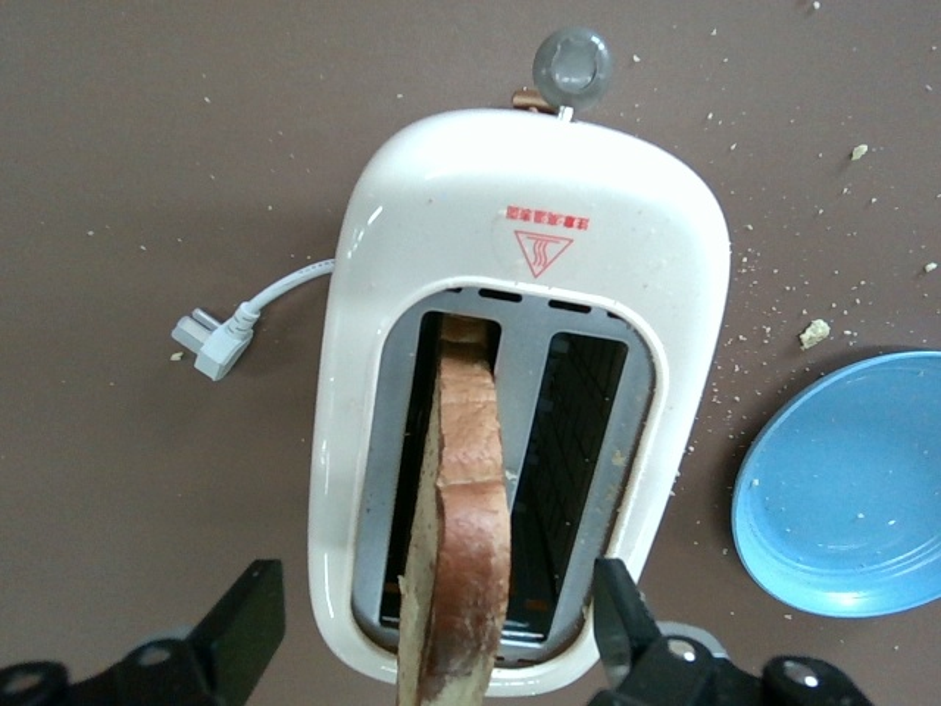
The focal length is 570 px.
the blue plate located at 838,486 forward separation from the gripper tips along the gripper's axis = 8.4 inches.
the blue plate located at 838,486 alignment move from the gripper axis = Right 10.0 inches; down 1.6 inches.
